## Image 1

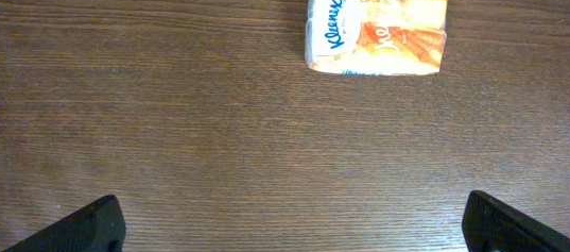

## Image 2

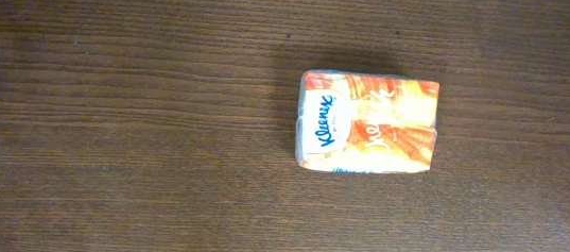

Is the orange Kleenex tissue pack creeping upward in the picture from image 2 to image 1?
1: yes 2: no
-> 1
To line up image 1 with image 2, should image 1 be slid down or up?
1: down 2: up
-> 1
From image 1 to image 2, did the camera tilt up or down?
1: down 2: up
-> 2
